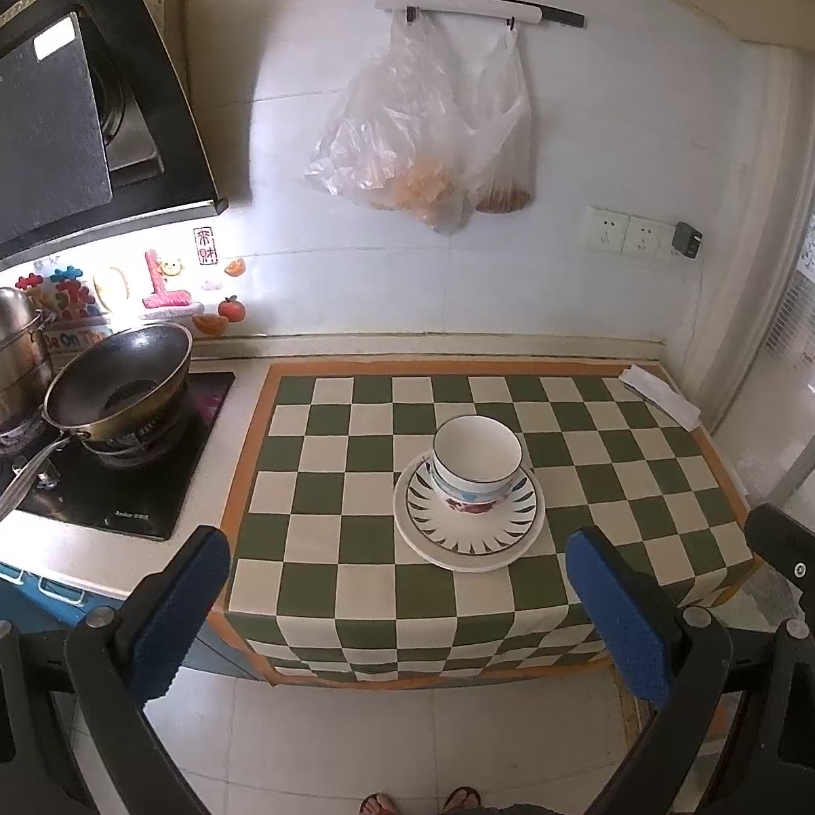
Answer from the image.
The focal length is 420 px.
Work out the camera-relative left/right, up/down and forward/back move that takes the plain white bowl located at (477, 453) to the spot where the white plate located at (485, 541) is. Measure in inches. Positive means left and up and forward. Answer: (-0.5, -4.7, 0.0)
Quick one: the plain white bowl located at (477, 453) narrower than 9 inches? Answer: Yes
